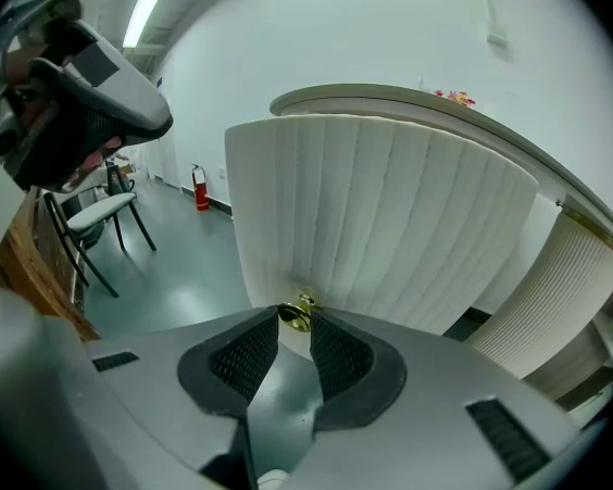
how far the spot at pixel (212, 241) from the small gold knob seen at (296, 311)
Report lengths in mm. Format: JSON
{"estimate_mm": 1212}
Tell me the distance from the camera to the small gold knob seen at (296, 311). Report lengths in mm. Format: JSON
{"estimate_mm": 114}
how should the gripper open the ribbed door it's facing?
Grip the knob and pull gently, following the door's swing.
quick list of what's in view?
A cabinet with ribbed white doors, a gold knob, a chair, a fire extinguisher, some small flowers and the gripper.
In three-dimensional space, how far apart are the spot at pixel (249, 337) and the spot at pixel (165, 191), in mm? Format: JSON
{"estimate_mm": 3029}
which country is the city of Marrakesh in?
Morocco
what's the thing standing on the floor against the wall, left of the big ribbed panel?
It's a red fire extinguisher.
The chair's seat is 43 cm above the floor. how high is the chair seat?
43 cm
